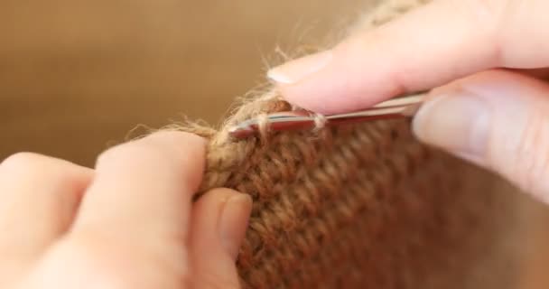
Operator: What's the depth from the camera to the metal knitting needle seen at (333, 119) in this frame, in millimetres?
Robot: 211 mm.
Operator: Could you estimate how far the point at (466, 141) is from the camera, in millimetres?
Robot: 217 mm.
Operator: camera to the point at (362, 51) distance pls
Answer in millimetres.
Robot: 208 mm.
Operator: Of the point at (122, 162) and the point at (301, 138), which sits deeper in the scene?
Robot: The point at (301, 138).
